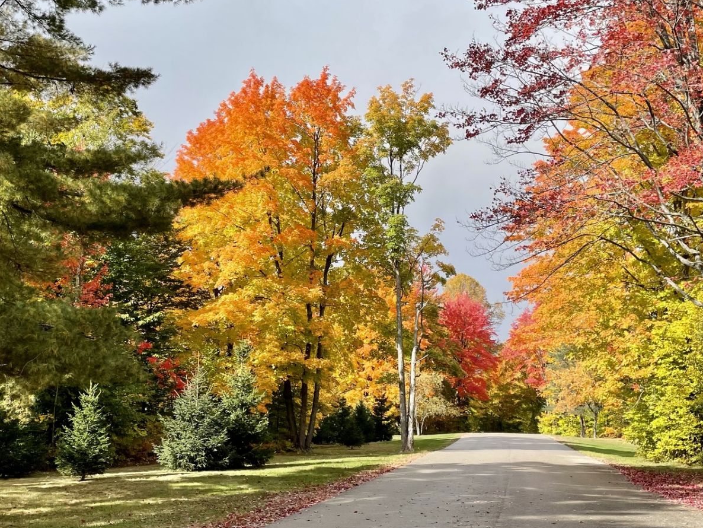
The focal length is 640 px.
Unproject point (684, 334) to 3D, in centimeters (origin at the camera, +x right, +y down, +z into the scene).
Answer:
(856, 183, 1682)

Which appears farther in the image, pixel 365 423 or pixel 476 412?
pixel 476 412

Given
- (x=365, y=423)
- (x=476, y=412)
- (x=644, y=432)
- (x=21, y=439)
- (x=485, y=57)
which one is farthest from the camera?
(x=476, y=412)

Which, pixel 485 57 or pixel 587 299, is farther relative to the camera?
pixel 587 299

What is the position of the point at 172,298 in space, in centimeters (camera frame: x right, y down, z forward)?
(-686, 132, 2410)

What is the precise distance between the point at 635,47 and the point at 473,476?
979 centimetres

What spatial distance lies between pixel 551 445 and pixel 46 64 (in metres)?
26.5

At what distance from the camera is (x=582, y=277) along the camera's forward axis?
19963 millimetres

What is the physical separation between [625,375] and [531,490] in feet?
31.4

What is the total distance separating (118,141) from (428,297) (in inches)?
821

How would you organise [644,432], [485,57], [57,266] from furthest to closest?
[644,432] > [485,57] > [57,266]

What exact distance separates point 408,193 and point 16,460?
1561 centimetres

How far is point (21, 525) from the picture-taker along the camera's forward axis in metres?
9.46

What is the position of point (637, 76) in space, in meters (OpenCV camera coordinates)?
(5.19, -3.39, 11.97)

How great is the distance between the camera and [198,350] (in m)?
20.2

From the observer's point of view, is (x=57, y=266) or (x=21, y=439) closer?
(x=57, y=266)

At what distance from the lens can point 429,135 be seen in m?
24.7

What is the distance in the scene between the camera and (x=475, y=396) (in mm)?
49873

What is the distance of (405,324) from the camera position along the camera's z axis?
34292mm

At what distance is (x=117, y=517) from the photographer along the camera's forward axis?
33.3 ft

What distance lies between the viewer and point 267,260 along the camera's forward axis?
2059 centimetres

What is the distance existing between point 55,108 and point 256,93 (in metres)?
7.19

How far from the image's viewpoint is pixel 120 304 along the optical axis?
20.3 meters
